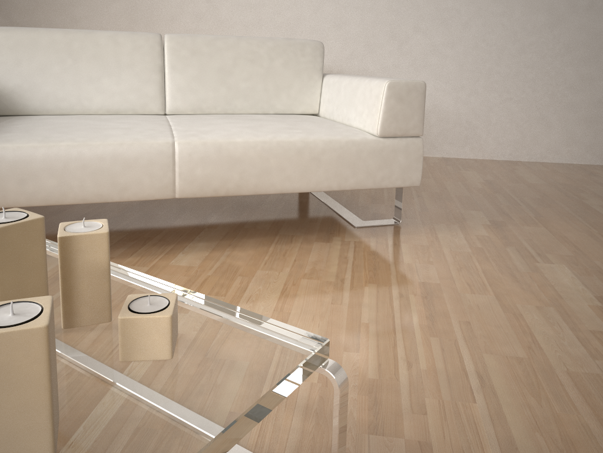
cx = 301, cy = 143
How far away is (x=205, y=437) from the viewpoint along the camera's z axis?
52cm

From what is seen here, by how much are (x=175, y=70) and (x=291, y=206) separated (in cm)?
77

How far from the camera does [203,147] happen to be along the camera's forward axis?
164 cm

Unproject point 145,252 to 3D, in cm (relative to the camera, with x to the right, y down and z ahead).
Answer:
(-51, 36, 169)

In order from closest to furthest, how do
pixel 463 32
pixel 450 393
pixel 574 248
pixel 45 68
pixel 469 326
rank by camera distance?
pixel 450 393
pixel 469 326
pixel 574 248
pixel 45 68
pixel 463 32

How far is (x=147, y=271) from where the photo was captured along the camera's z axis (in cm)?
155

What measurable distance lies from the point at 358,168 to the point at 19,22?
10.8 ft

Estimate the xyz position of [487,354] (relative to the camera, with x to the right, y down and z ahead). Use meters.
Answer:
(0.41, 0.47, 1.14)

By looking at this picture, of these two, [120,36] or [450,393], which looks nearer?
[450,393]

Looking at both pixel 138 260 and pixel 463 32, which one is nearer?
pixel 138 260

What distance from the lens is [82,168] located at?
5.05ft

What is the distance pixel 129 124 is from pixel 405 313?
1107 millimetres

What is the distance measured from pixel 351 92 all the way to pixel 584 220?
3.74ft

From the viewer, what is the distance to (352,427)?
90 cm

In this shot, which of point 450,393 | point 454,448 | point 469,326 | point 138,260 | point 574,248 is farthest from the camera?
point 574,248

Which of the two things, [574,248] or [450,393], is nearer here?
[450,393]

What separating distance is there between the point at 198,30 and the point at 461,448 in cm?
330

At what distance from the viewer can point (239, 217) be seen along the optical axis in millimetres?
2093

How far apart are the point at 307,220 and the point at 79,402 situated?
1.54 m

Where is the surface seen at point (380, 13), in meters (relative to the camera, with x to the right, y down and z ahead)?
(0.54, -0.89, 3.53)

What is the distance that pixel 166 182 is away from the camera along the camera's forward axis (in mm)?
1620

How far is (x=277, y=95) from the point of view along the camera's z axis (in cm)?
231

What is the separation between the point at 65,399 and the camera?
0.58 metres
